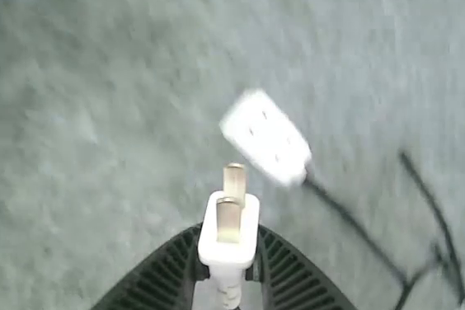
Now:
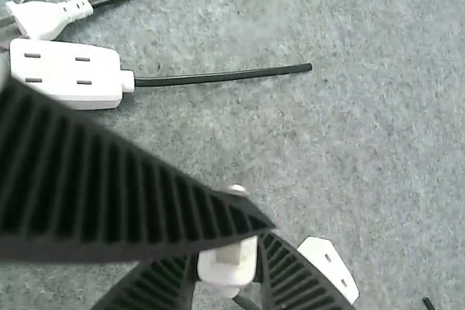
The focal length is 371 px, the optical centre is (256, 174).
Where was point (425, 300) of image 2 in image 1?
[399, 153]
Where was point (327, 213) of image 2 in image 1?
[275, 69]
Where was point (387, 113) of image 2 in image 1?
out of view
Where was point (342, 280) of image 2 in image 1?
[288, 140]
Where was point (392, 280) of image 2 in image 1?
[359, 136]
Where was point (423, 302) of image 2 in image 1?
[397, 156]
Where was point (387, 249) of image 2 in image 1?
[353, 102]
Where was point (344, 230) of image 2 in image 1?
[297, 86]
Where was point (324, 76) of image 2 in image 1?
out of view
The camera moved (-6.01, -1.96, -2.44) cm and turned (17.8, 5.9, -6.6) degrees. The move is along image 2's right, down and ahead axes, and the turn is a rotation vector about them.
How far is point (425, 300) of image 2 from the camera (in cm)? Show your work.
Same point in image 1: (399, 153)
Lens distortion: small
With the camera's turn undone = (399, 153) rotated by (-17.8, -5.9, 6.6) degrees = (356, 284)
Disparity in x = 356 − 425 = -69 px
Pixels from centre = 356 − 256 = 100 px
Depth = (focal length × move right − pixels from centre × move ahead) ÷ disparity = (371 × (-6.01) − 100 × (-2.44)) ÷ (-69) = (-2229.71 − (-244)) ÷ (-69) = -1985.71 ÷ (-69) = 28.8 cm
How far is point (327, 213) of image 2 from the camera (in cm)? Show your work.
Same point in image 1: (275, 69)
Lens distortion: small
With the camera's turn undone = (275, 69) rotated by (-17.8, -5.9, 6.6) degrees = (242, 187)
Disparity in x = 242 − 327 = -85 px
Pixels from centre = 242 − 256 = -14 px
Depth = (focal length × move right − pixels from centre × move ahead) ÷ disparity = (371 × (-6.01) − (-14) × (-2.44)) ÷ (-85) = (-2229.71 − 34.16) ÷ (-85) = -2263.87 ÷ (-85) = 26.6 cm
